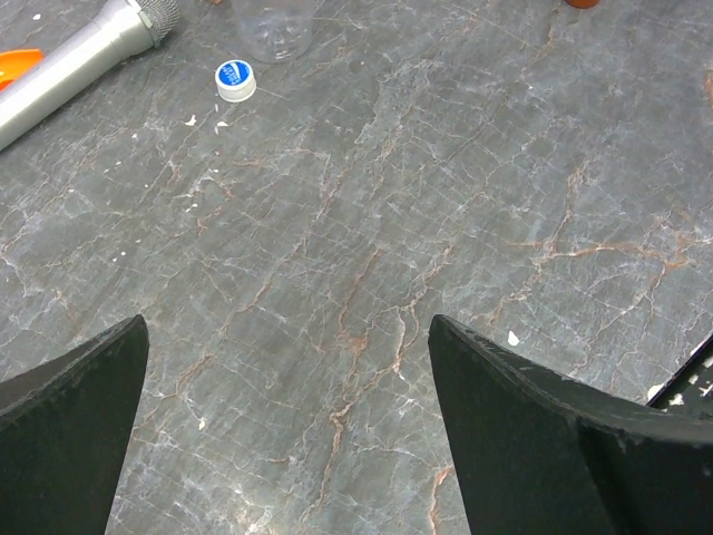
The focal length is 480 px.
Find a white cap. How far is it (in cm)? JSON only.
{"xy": [236, 84], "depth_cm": 36.8}
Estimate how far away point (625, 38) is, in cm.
37.0
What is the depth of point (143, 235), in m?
0.34
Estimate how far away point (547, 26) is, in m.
0.38
